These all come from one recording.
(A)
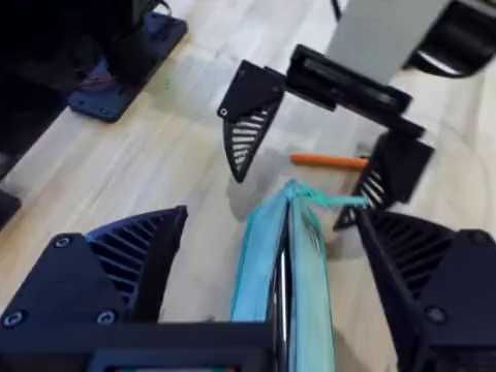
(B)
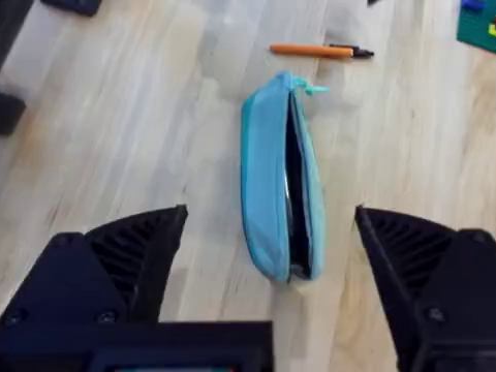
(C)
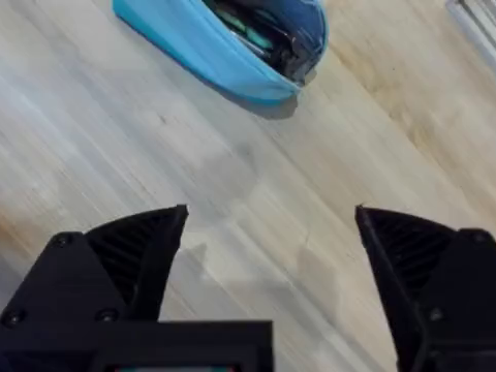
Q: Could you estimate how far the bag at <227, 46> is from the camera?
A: The range from the camera to the bag at <227, 46> is 0.346 m.
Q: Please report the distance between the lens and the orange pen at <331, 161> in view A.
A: The orange pen at <331, 161> in view A sits 0.433 m from the camera.
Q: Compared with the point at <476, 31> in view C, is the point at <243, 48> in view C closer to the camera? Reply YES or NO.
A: YES
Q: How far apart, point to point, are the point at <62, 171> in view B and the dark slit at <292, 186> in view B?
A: Measured in 3D, the distance from the point at <62, 171> in view B to the dark slit at <292, 186> in view B is 0.256 m.
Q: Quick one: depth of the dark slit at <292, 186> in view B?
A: The distance from the camera to the dark slit at <292, 186> in view B is 0.384 m.
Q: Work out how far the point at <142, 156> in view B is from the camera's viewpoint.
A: From the lens, the point at <142, 156> in view B is about 0.446 m away.
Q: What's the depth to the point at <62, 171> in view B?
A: The depth of the point at <62, 171> in view B is 0.431 m.
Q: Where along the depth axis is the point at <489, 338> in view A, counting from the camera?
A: The estimated depth of the point at <489, 338> in view A from the camera is 0.100 m.
